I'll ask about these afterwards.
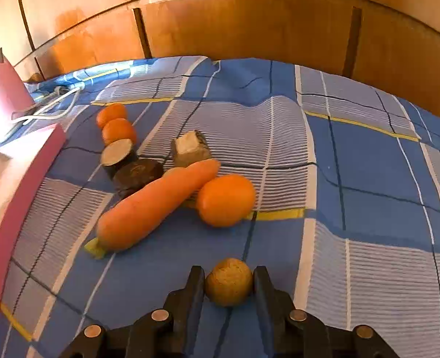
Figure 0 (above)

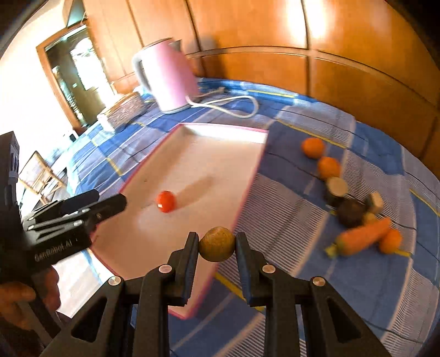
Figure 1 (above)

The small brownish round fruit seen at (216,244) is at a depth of 10.7 cm.
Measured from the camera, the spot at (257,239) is 19.2 cm away.
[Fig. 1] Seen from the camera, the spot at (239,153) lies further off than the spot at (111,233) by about 5.9 cm.
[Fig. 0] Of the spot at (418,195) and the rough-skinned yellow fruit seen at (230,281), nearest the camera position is the rough-skinned yellow fruit seen at (230,281).
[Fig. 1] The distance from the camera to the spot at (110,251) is 20.9 cm.
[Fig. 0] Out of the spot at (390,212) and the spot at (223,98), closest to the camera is the spot at (390,212).
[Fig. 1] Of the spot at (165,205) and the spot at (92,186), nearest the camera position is the spot at (165,205).
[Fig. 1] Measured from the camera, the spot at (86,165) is 42.4 cm away.
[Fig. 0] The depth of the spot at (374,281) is 11.5 cm.
